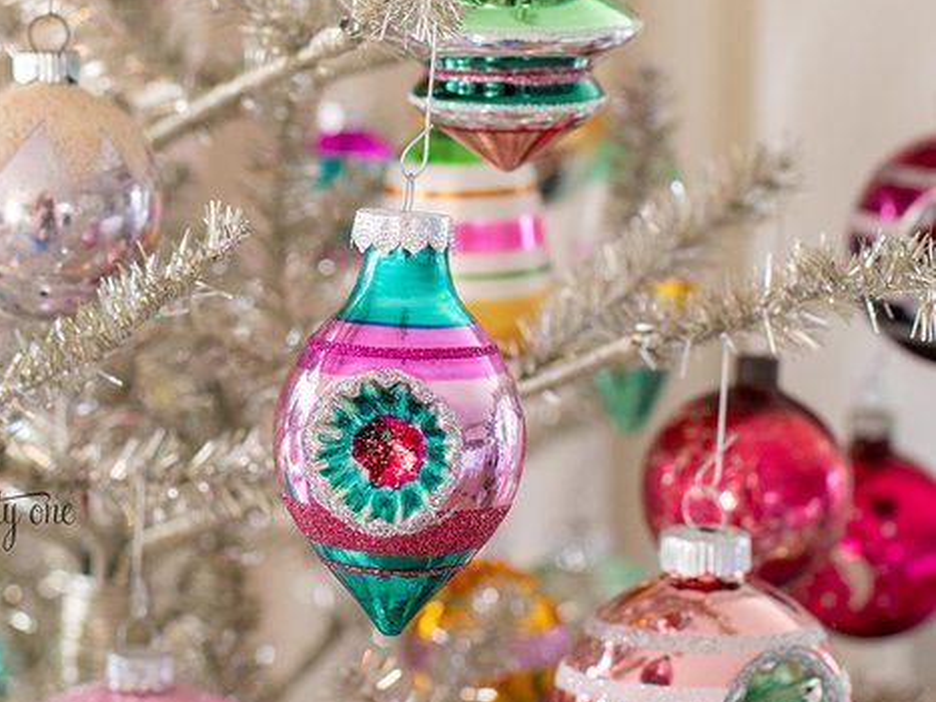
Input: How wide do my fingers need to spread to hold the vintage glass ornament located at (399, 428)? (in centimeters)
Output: Approximately 5.3 centimeters.
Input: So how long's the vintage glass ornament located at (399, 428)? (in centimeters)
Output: I make the vintage glass ornament located at (399, 428) about 9.0 centimeters.
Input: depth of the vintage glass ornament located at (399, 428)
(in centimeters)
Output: Close to 78.9 centimeters.
